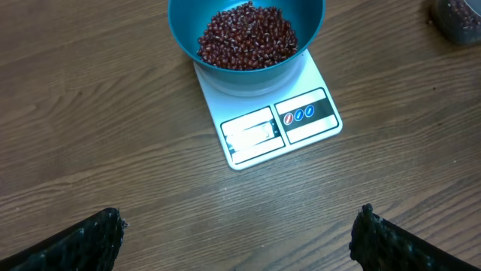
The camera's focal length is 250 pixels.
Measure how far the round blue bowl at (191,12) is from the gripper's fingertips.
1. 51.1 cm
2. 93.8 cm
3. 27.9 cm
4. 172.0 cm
3

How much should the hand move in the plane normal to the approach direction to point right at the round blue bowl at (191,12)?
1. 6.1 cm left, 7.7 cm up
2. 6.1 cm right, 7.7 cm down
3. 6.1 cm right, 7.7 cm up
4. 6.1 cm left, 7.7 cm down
1

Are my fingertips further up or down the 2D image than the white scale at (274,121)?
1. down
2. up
1

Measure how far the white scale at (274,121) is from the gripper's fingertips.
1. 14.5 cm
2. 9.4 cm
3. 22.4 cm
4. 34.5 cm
3

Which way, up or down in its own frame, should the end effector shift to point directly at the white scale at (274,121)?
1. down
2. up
1

